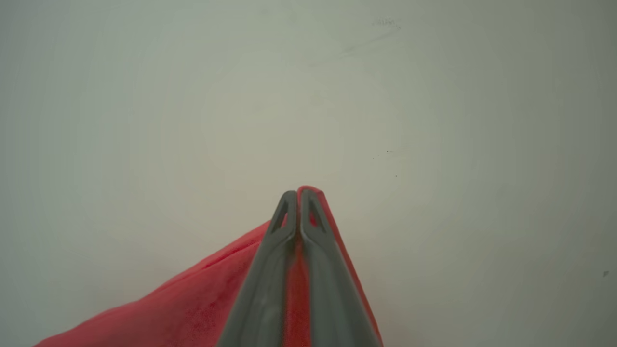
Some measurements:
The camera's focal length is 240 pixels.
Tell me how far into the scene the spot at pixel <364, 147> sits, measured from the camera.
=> Roughly 278 mm.
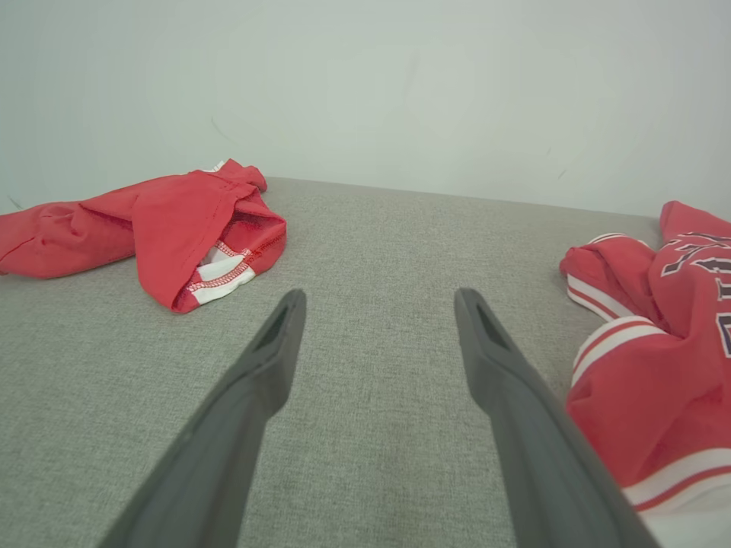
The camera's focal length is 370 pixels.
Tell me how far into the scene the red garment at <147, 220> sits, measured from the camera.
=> Roughly 296 mm.
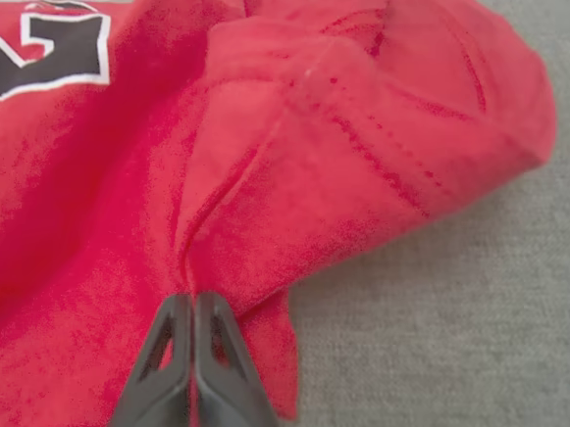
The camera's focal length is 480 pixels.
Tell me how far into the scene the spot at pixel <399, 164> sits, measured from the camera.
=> Roughly 119 mm.
